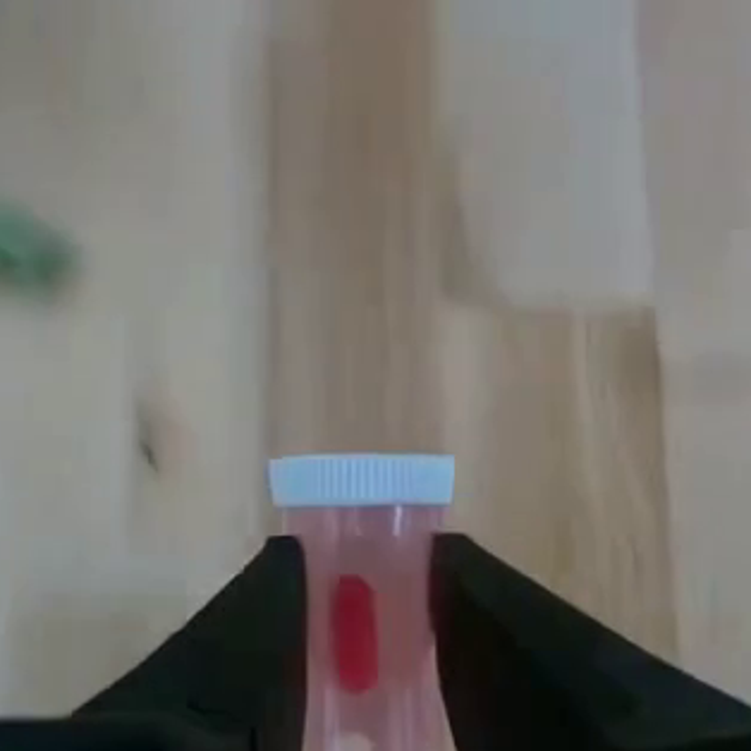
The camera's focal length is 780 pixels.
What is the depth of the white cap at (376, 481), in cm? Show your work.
Actual size ≈ 3.0 cm
Edge pixels: (269, 481), (453, 481)
Apparent size = 453 - 269 = 184 px
Distance from the camera = focal length · actual size / apparent size = 780 · 3.0 / 184 = 12.7 cm
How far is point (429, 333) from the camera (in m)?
0.158
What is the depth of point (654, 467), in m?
0.152
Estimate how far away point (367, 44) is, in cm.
17.0
